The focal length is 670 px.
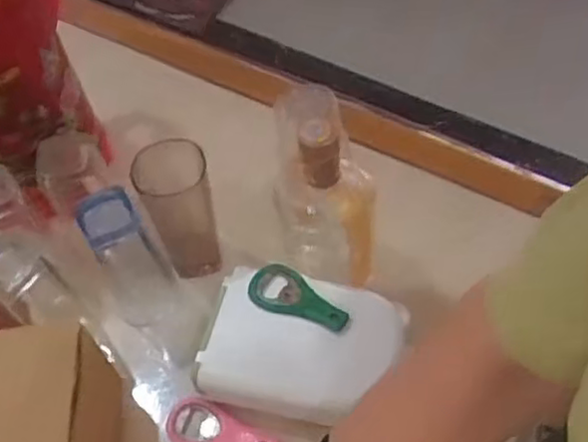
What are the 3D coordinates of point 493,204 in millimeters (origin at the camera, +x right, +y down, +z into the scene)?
(210, -17, 707)

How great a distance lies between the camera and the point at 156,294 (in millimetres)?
666

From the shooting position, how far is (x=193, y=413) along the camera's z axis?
0.583m

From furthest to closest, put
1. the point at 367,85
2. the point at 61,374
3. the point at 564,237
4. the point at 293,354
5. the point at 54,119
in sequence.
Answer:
1. the point at 367,85
2. the point at 54,119
3. the point at 293,354
4. the point at 61,374
5. the point at 564,237

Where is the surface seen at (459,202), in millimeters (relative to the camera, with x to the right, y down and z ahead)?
(175, -19, 712)

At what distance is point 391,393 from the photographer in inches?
15.27

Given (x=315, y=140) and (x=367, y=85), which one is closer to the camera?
(x=315, y=140)

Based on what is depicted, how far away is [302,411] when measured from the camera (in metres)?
0.557

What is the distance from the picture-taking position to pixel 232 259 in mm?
690

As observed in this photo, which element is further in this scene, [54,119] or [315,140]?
[54,119]

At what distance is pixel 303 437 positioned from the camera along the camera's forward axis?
56.3cm

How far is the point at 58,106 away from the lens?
65.0cm

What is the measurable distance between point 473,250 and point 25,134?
0.449m

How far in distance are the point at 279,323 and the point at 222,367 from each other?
6.1 centimetres

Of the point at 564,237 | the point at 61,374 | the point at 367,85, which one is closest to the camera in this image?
the point at 564,237

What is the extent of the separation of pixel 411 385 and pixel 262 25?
263.7 centimetres

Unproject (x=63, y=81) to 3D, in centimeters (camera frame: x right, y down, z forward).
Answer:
(-21.9, -13.1, 64.4)

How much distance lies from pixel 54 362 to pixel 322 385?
0.215m

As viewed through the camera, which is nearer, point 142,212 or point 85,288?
point 142,212

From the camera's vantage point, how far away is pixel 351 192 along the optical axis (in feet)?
1.846

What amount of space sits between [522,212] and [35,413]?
0.497 m

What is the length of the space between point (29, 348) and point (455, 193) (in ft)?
1.468

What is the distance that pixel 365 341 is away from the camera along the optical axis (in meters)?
0.570
